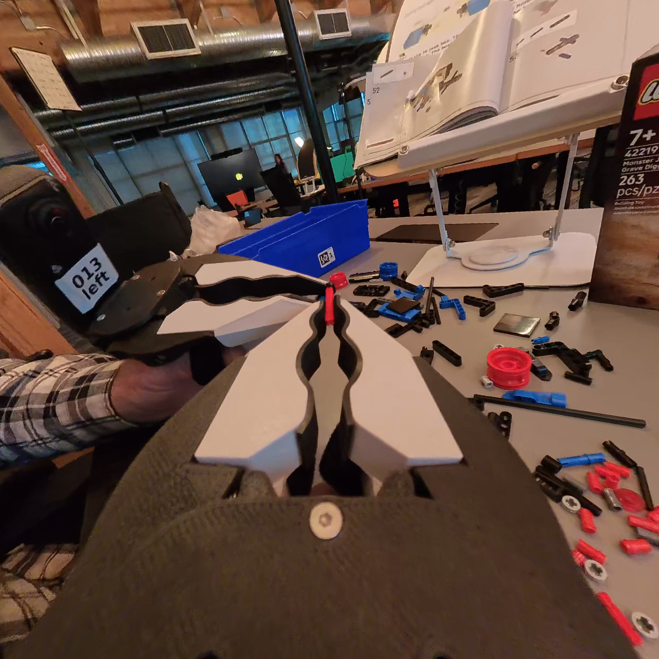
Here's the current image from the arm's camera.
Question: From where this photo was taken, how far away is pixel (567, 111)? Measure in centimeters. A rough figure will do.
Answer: 26 cm, roughly.

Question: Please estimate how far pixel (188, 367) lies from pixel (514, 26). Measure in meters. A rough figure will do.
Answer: Roughly 0.48 m.

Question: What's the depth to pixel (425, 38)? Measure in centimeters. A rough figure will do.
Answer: The camera is 37 cm from pixel (425, 38).

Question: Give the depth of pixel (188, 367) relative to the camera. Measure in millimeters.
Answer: 208 mm from the camera.

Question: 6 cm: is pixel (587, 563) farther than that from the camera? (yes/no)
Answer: yes

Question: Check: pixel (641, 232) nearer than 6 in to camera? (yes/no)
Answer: no

